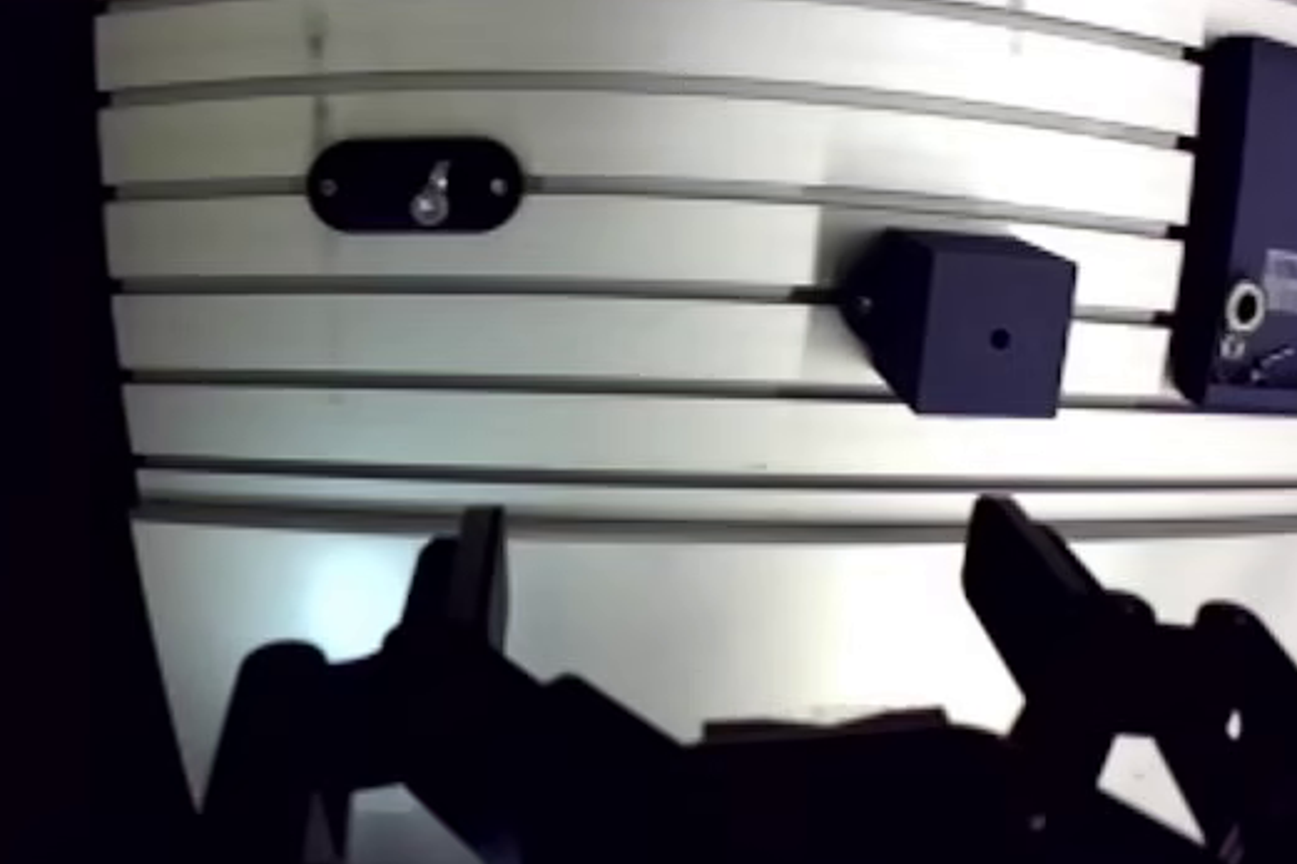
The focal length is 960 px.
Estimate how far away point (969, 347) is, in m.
0.399
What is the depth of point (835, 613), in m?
0.514
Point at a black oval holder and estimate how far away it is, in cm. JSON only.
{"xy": [412, 185], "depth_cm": 43.6}
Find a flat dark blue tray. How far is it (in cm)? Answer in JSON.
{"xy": [1283, 185], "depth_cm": 42.6}
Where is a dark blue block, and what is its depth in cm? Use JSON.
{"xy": [974, 324], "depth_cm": 39.5}
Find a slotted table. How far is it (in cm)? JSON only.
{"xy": [593, 412], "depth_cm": 48.7}
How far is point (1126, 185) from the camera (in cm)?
43.8
